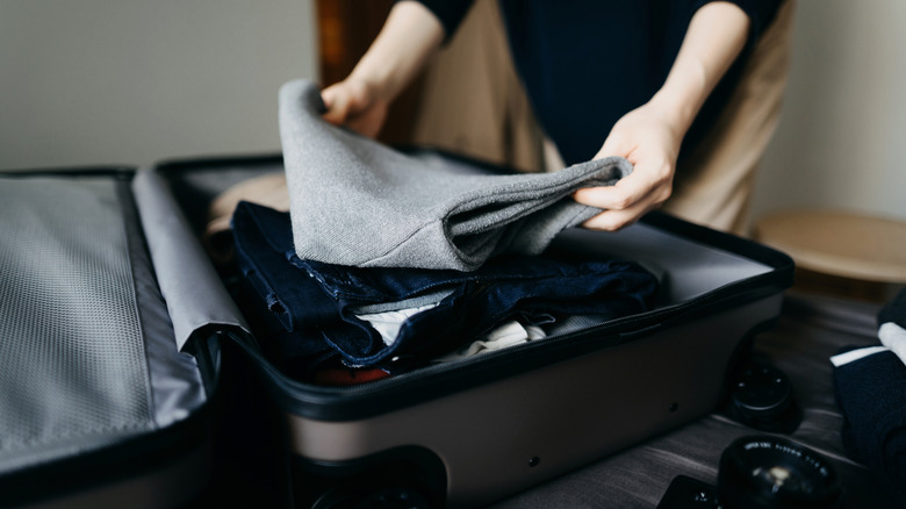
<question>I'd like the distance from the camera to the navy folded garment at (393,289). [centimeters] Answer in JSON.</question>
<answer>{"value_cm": 68.8}</answer>
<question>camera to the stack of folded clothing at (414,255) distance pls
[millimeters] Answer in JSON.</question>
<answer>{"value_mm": 666}</answer>
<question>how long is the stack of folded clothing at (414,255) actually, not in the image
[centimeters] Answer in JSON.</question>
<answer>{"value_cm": 37.9}</answer>
